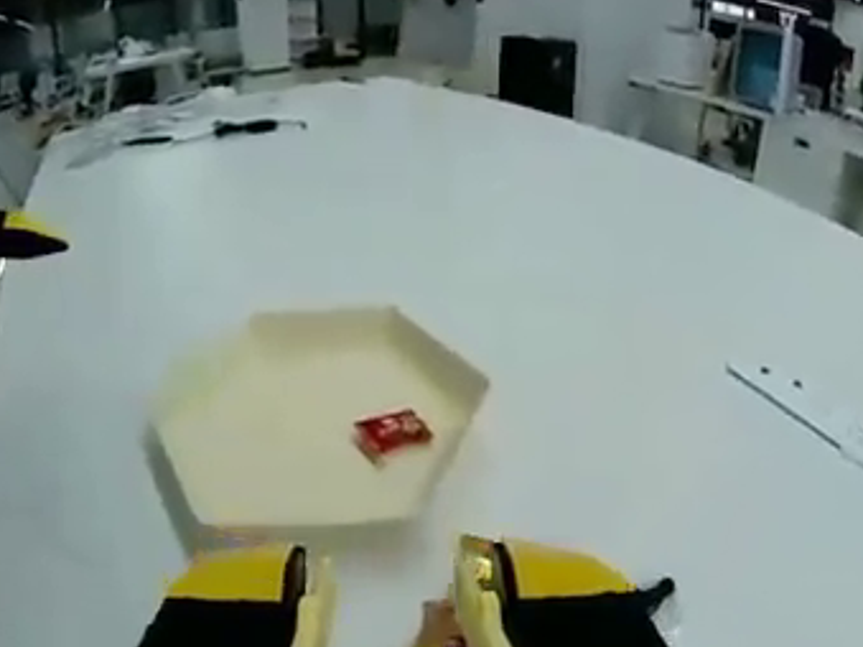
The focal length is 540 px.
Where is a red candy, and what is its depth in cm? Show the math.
Pixel: (393, 431)
Edges: (360, 445), (421, 420)
Size in the image = sqrt((421 - 360)^2 + (445 - 420)^2) = 66 px
True size ≈ 4.1 cm
Depth = focal length * true size / size in the image = 540 * 4.1 / 66 = 33.5 cm
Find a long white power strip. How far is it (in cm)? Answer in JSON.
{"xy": [787, 393], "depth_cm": 36.2}
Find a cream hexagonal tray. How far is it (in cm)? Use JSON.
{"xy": [255, 413], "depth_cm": 35.6}
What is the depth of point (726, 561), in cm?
24.3
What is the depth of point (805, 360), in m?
0.397
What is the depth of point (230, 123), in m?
1.096
